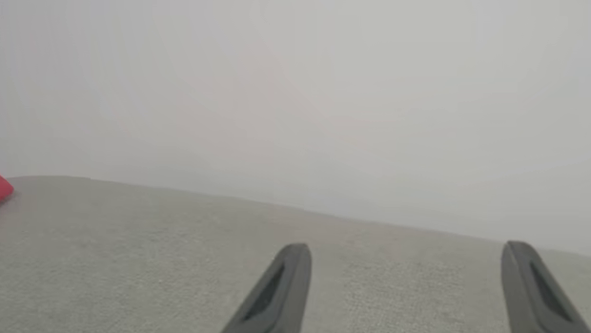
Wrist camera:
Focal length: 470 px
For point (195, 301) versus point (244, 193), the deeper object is point (244, 193).
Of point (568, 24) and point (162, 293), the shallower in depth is point (162, 293).
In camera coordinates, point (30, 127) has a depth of 0.933m.
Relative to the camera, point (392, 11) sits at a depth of 0.580m.
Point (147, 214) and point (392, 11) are 0.364m apart.
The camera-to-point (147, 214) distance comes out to 0.532m.
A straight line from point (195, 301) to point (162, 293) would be 0.030m long.
